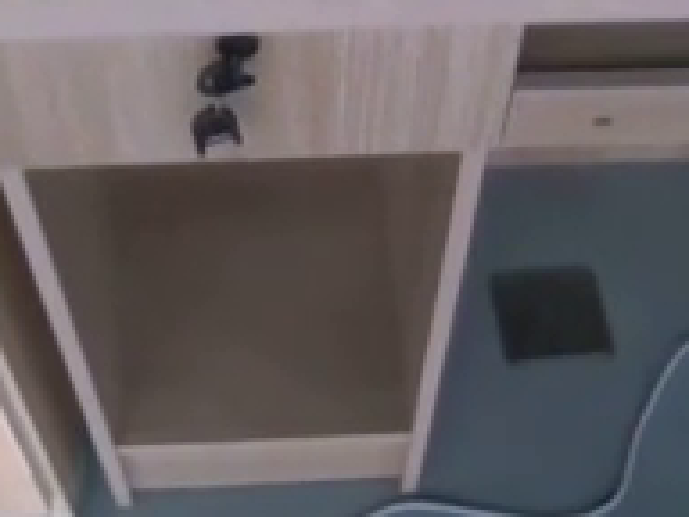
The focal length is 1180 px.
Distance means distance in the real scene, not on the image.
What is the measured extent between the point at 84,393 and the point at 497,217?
563 millimetres

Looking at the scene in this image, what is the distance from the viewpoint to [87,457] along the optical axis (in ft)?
3.643

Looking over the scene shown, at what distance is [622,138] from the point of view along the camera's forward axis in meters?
0.688

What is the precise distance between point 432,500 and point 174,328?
0.976ft

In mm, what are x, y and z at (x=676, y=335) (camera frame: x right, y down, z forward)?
(345, 81, 1249)

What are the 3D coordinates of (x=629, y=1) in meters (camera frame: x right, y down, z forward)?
(0.137, -0.123, 0.573)

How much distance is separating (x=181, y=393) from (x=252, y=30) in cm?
53.7

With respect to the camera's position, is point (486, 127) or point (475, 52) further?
point (486, 127)

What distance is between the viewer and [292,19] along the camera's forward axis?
56.3cm

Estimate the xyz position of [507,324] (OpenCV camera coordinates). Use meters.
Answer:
(0.168, 0.069, 1.229)

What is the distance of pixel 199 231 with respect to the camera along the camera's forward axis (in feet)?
3.717

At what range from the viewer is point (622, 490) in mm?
1158

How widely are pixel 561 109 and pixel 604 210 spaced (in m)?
0.688

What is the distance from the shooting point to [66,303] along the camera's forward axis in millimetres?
804

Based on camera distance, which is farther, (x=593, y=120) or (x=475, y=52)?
(x=593, y=120)

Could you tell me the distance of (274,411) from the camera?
40.95 inches

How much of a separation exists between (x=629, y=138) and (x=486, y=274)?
1.941 ft

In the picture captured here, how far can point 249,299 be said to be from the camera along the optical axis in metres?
1.096

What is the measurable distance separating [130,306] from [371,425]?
0.806ft

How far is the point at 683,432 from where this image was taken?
119.3 cm
